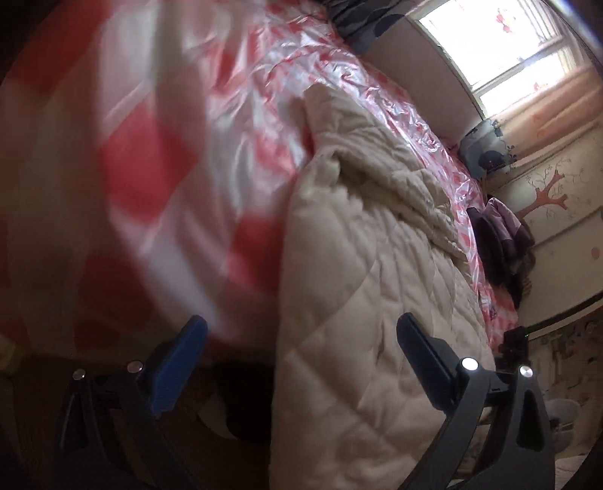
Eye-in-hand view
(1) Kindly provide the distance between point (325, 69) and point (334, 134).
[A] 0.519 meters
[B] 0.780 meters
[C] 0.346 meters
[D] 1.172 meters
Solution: [A]
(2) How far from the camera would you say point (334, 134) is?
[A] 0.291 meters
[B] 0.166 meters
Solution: [A]
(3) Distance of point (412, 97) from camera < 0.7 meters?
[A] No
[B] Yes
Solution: [A]
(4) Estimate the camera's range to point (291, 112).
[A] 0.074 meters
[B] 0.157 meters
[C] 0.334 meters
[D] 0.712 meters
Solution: [C]
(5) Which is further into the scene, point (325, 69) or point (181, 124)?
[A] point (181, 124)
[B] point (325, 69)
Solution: [B]
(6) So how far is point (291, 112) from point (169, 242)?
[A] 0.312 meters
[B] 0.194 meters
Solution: [A]
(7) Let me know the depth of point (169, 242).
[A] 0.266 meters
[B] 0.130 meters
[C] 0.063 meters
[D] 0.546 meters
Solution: [B]
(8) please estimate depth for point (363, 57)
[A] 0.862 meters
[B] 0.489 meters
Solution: [A]
